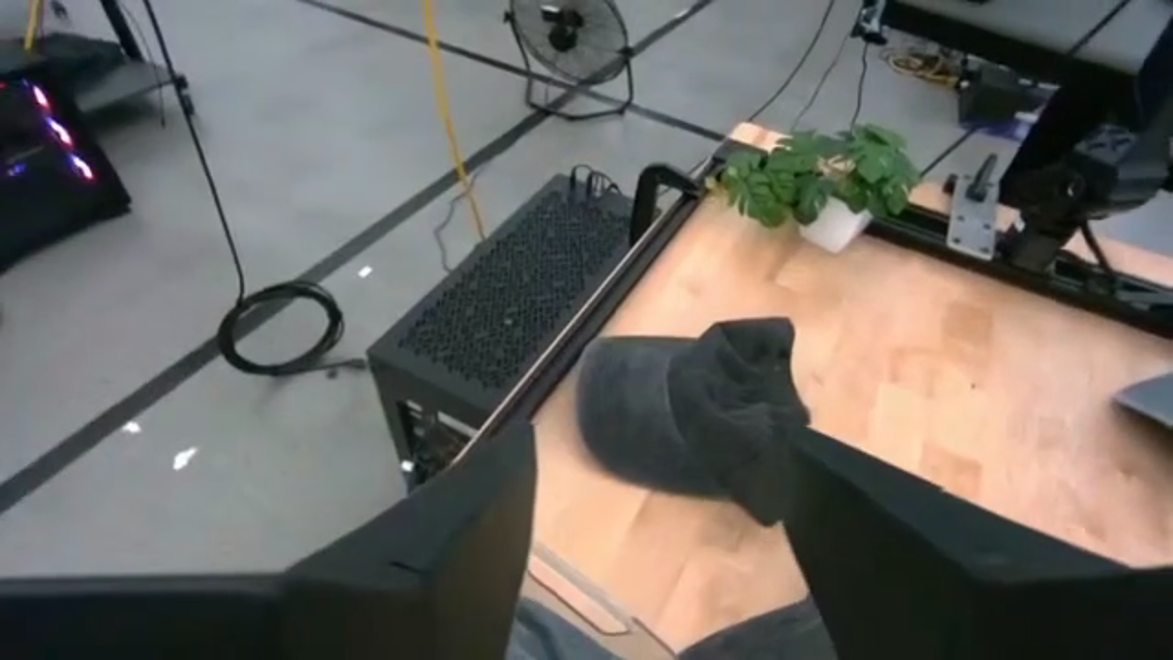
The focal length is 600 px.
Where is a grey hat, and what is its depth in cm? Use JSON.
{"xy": [690, 406], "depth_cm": 46.0}
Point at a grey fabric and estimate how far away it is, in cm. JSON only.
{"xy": [779, 635], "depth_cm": 37.0}
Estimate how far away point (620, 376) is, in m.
0.490
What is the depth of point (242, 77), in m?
2.781
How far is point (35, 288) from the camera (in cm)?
172.5
